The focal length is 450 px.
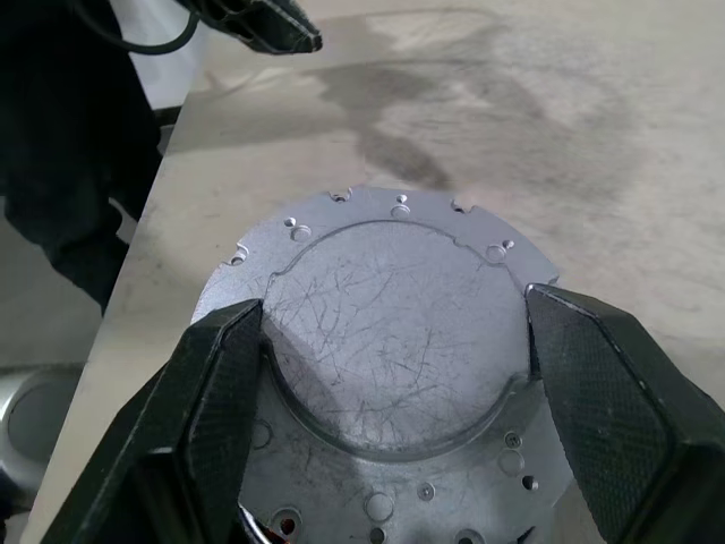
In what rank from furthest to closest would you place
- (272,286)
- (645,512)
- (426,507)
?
1. (272,286)
2. (426,507)
3. (645,512)

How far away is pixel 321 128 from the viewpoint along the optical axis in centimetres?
27.0

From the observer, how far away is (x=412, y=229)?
0.112 m

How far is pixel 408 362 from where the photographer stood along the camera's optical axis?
93 millimetres

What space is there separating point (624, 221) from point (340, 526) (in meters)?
0.171

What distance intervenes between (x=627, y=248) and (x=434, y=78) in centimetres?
16.7

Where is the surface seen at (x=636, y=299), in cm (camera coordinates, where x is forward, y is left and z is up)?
(16.2, -10.3, -1.1)

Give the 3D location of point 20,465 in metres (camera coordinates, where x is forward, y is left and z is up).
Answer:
(0.247, 0.189, -0.109)

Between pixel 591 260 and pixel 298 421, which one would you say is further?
pixel 591 260

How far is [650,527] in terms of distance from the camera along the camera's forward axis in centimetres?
6.0

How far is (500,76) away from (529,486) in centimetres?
25.6

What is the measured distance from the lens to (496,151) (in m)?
0.230

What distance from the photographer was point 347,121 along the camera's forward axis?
0.269 meters

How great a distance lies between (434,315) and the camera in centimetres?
9.9

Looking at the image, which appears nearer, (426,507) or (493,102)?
(426,507)

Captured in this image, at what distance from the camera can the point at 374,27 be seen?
0.347 m

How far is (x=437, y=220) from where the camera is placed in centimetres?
11.6

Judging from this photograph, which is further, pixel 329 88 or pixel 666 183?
pixel 329 88

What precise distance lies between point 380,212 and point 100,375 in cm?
14.1

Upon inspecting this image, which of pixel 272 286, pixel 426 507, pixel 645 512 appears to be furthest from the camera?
pixel 272 286

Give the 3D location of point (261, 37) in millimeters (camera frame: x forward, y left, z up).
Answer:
(160, 35, 84)

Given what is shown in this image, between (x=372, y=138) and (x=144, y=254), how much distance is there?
138 millimetres
